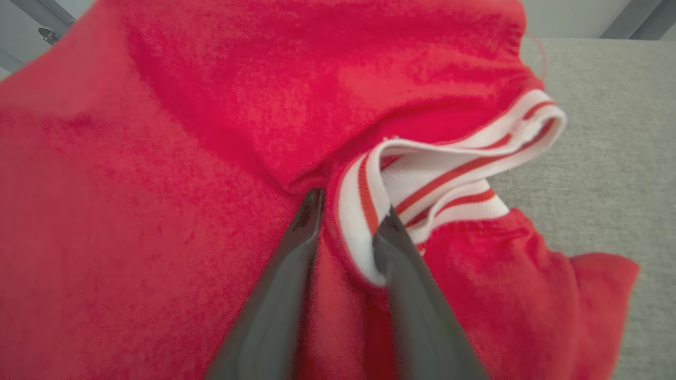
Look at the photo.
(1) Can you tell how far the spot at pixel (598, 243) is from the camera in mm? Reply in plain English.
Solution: The picture puts the spot at pixel (598, 243) at a depth of 91 mm.
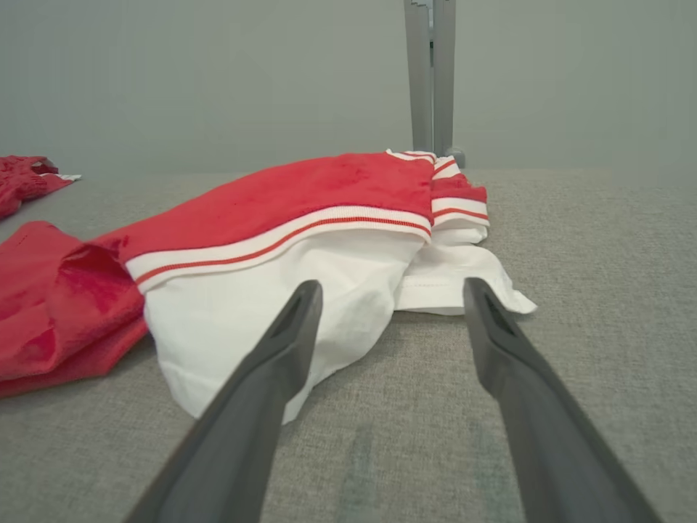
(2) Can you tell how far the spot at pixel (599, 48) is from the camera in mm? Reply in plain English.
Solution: The picture puts the spot at pixel (599, 48) at a depth of 439 mm.
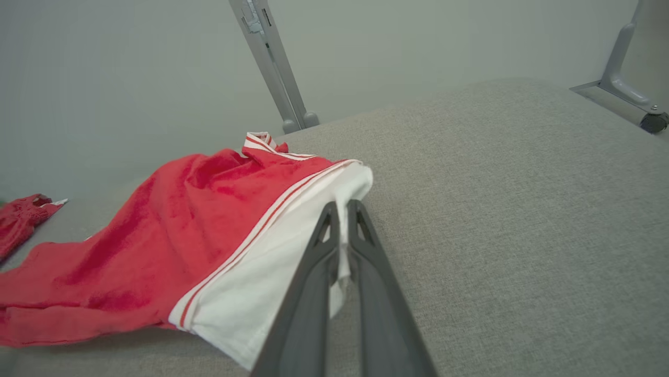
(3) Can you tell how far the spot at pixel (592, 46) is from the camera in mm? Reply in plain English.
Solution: The picture puts the spot at pixel (592, 46) at a depth of 631 mm.
